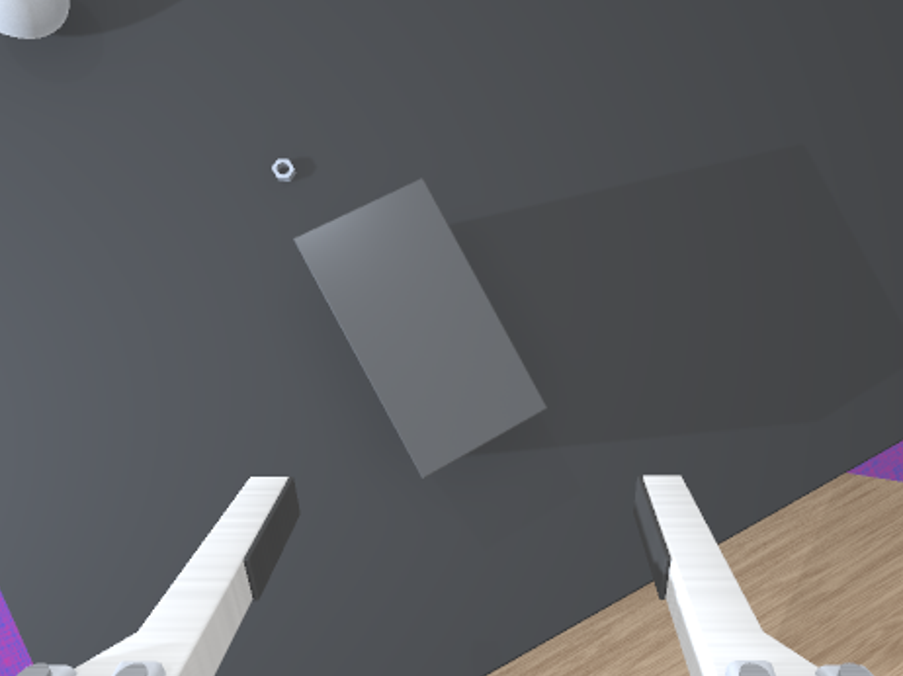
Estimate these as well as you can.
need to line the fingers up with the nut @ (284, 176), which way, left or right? left
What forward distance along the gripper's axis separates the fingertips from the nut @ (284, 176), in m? 0.192 meters
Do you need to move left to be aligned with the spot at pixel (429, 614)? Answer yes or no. yes
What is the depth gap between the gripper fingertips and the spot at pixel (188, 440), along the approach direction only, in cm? 12.5 centimeters
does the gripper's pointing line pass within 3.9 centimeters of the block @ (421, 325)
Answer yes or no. yes
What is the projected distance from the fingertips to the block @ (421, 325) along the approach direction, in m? 0.100 meters
